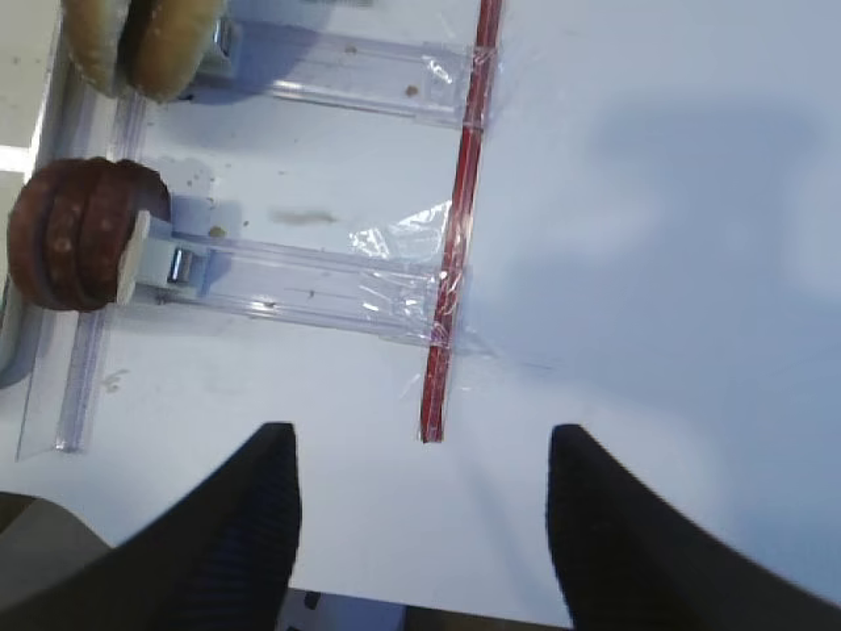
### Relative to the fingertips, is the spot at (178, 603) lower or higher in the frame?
lower

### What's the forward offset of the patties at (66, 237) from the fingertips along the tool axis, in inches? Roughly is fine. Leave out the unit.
6

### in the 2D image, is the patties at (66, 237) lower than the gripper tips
no

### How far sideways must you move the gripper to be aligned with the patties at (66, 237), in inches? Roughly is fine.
left by 5

